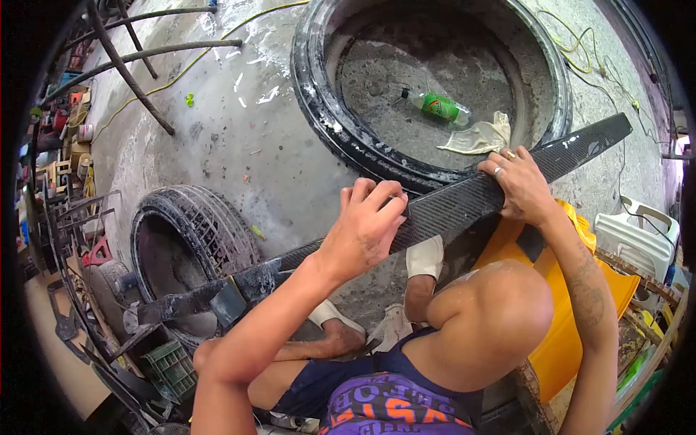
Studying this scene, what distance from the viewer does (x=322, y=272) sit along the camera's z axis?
27.0 centimetres

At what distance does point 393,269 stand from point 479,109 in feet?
1.801

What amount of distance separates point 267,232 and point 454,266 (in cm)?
59.1

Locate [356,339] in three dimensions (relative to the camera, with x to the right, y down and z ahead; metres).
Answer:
(-0.006, 0.377, 0.608)

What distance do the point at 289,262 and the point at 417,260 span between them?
0.357 meters

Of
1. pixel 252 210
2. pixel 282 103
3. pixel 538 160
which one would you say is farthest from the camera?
pixel 252 210

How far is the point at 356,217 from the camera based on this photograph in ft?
0.861

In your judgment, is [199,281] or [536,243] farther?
[199,281]

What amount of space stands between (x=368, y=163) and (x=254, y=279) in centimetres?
30.2

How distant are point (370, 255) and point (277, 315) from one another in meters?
0.137

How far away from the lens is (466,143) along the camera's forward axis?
55.3cm

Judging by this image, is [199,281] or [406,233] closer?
[406,233]

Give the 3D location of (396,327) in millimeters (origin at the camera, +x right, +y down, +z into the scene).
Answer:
(106, 311, 561)

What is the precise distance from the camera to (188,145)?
0.653 m

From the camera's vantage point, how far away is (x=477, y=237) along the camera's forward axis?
0.587 meters

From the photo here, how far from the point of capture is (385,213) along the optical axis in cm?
26.1

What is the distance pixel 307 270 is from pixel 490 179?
299 mm

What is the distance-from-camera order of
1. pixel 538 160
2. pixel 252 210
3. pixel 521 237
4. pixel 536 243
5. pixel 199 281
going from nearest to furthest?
1. pixel 538 160
2. pixel 536 243
3. pixel 521 237
4. pixel 252 210
5. pixel 199 281

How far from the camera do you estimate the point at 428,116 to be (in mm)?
551

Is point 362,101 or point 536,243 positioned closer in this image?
point 536,243

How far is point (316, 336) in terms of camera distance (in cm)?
73.6

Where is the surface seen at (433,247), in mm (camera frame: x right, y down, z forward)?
(203, 84, 579)

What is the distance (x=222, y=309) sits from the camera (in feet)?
1.274
